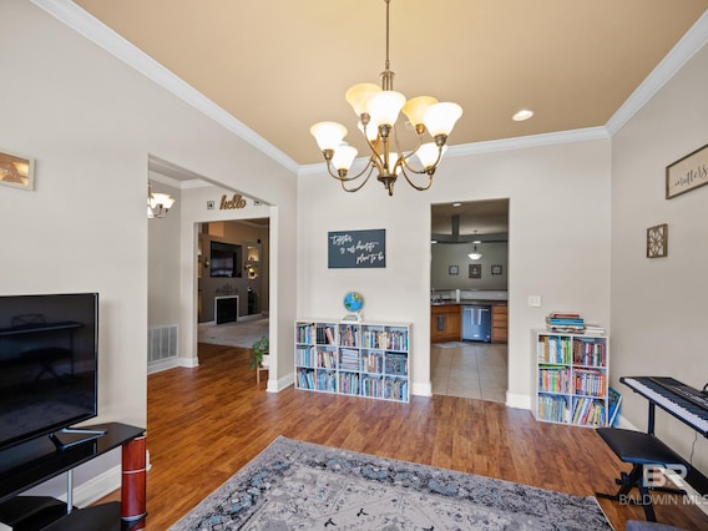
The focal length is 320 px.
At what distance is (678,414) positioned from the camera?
1.66 m

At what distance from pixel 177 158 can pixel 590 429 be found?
4379 mm

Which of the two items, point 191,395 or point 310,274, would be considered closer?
point 191,395

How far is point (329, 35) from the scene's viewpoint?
6.74 ft

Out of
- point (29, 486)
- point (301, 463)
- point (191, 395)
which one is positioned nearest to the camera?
point (29, 486)

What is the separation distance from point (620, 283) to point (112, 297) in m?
4.25

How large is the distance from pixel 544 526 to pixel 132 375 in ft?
8.90

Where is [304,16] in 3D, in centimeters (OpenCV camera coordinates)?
(-30, -148, 191)

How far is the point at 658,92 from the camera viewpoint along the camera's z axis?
2541 millimetres

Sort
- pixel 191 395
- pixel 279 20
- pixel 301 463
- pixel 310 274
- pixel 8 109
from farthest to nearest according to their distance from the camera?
pixel 310 274 → pixel 191 395 → pixel 301 463 → pixel 279 20 → pixel 8 109

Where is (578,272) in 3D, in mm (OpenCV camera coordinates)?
(2371, 73, 3470)

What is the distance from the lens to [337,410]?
345 cm

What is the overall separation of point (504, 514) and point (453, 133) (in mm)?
3292

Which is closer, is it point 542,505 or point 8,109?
point 8,109

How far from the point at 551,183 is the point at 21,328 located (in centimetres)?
442

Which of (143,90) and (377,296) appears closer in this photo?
(143,90)

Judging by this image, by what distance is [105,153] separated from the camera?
78.7 inches

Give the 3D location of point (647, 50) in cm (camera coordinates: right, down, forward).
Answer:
(197, -145, 223)

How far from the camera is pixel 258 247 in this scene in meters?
11.2

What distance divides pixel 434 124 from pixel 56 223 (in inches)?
84.9

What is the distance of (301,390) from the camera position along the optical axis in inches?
160

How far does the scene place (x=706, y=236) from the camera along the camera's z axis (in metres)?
2.05

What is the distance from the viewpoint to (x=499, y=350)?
6.24 m
